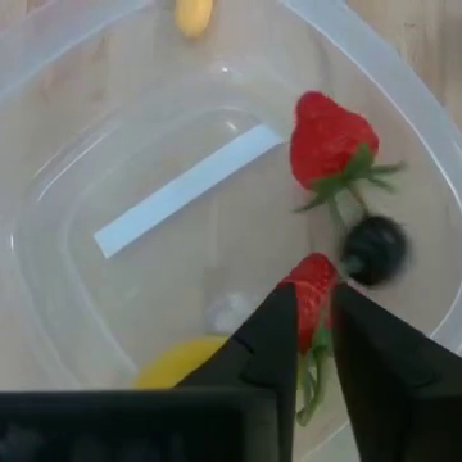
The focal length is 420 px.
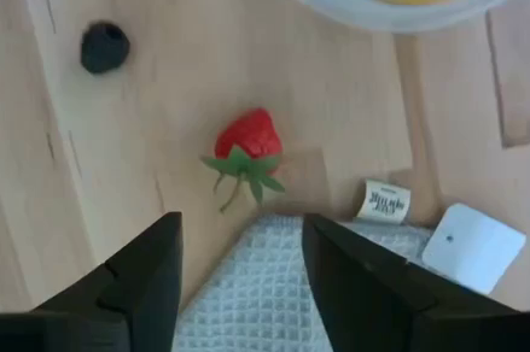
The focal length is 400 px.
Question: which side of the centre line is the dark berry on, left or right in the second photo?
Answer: Left

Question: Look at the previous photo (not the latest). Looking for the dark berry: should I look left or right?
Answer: Right

